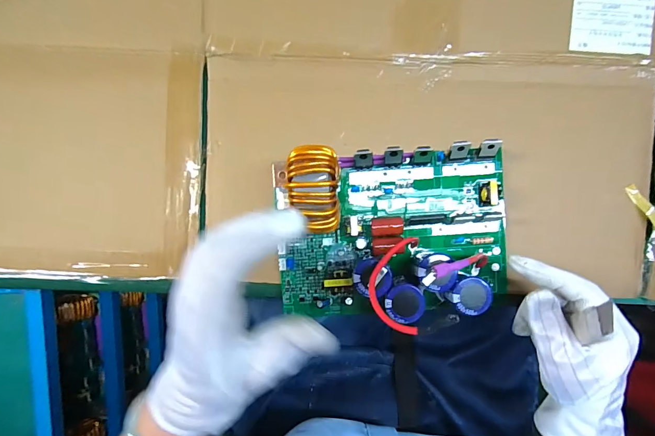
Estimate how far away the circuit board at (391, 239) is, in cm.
29.3
